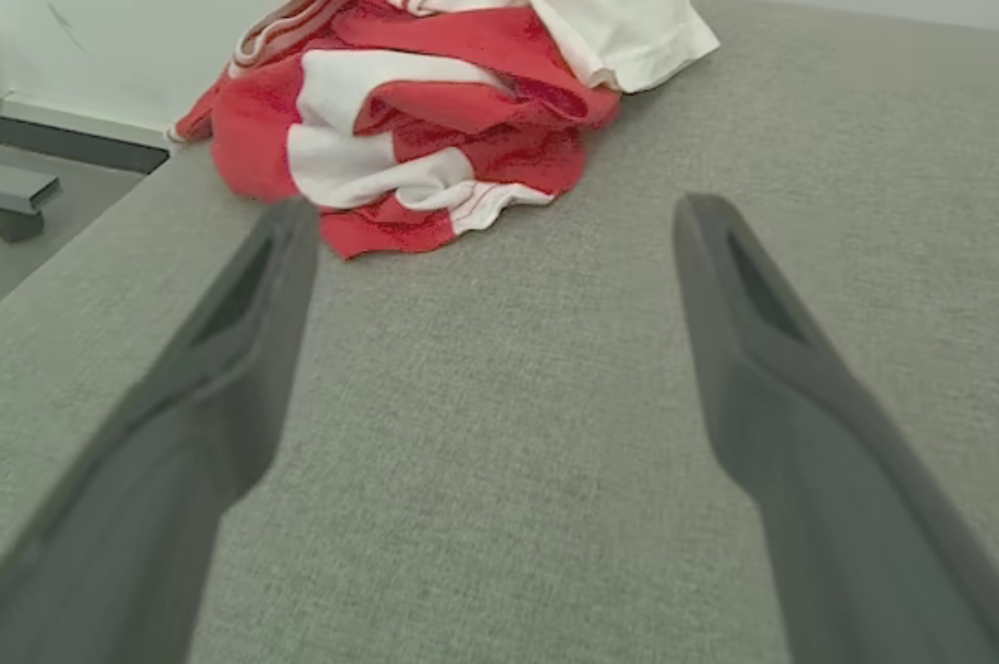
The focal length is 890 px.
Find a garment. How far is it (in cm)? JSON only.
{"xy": [489, 11], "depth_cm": 34.0}
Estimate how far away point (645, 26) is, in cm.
36.9
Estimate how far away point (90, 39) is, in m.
0.89
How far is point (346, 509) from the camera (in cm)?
23.7
